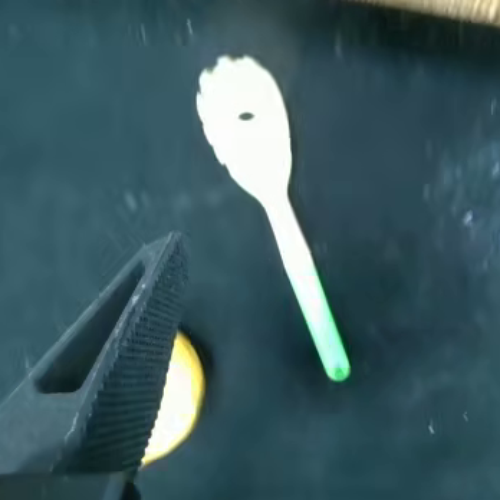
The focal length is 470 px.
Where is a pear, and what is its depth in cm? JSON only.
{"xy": [174, 404], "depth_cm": 22.3}
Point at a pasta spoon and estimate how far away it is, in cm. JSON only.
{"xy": [276, 232], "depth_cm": 23.7}
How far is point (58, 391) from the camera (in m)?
0.076
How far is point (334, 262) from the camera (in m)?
0.250
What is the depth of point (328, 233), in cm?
24.4
